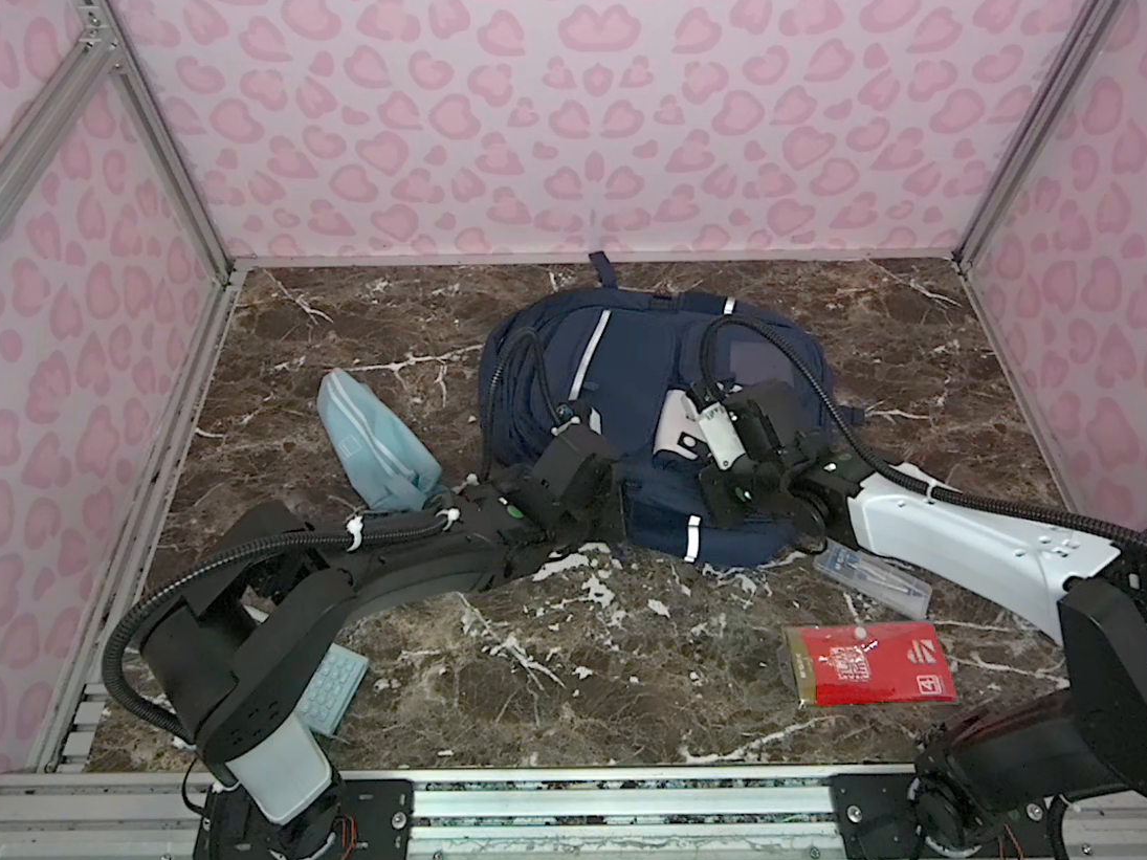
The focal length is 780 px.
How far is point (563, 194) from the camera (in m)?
1.18
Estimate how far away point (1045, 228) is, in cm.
109.2
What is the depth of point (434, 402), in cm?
106.0
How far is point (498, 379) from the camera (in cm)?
101.4
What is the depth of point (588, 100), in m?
1.06
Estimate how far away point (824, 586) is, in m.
0.90
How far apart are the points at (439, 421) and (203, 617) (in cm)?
57.5
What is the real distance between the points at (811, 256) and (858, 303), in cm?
11.5
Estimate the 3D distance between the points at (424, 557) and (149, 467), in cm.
68.0
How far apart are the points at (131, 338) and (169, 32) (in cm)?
39.8
